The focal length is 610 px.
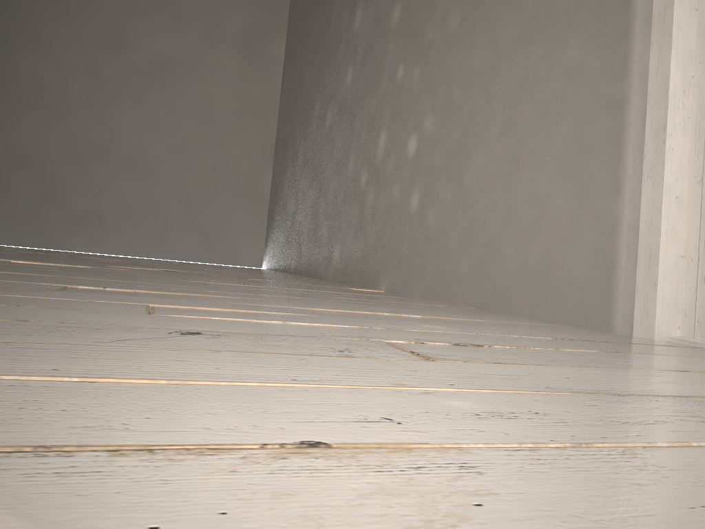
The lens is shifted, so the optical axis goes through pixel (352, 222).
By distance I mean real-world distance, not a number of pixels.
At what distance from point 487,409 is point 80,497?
1.02ft

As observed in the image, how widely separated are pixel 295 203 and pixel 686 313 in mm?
3438

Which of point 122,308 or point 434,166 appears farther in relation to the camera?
point 434,166

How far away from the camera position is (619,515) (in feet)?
0.89

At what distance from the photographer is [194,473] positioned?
274mm

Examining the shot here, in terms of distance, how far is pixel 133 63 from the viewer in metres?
5.27

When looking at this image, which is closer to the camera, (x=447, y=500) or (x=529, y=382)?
(x=447, y=500)

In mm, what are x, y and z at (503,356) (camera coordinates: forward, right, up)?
(802, 199, -176)

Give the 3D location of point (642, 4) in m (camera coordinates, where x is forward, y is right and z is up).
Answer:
(1.44, 0.68, 0.51)

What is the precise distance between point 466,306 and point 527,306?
1.10ft

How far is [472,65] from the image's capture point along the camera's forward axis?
2.17 m

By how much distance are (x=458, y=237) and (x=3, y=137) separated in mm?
4319

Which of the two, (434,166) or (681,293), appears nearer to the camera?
(681,293)

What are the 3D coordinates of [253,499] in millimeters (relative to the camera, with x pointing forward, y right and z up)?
(251, -41, -114)

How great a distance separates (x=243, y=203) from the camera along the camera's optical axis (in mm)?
5538

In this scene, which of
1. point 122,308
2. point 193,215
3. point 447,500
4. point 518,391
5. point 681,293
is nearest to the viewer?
point 447,500

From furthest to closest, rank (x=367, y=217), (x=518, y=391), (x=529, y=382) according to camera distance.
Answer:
(x=367, y=217), (x=529, y=382), (x=518, y=391)

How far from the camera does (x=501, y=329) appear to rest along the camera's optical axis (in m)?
1.22

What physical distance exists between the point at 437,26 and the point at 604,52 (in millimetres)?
1082

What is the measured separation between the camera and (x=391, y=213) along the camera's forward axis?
2740mm

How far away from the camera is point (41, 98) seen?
503cm

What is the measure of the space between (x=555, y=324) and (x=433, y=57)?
1.36 metres

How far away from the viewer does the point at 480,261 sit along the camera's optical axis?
1971mm
